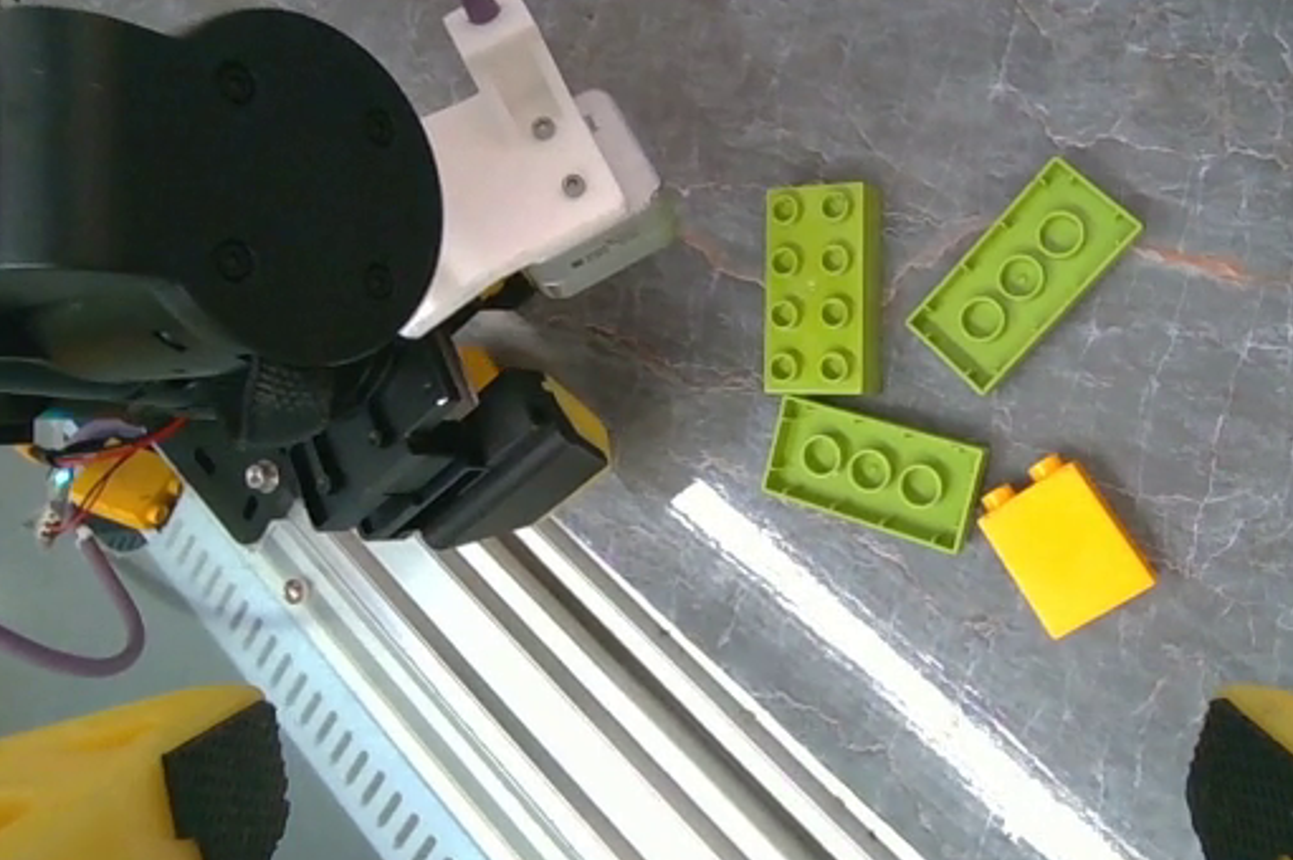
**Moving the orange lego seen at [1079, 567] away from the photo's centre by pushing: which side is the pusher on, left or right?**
left

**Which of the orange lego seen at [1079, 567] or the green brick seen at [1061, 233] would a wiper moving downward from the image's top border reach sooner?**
the green brick

